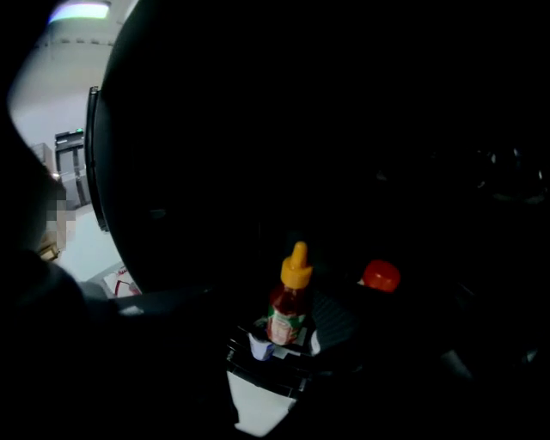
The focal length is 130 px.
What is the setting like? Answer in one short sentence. It is a very dark scene, with a brighter indoor area visible at the left edge.
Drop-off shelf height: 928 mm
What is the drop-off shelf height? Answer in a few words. 928 mm
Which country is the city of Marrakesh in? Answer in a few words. Morocco
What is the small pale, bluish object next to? It is next to the base of the bottle with the pointed top.
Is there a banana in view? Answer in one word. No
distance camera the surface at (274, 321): Somewhere near 13.6 centimeters.
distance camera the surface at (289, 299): I'd estimate 12.5 centimeters.
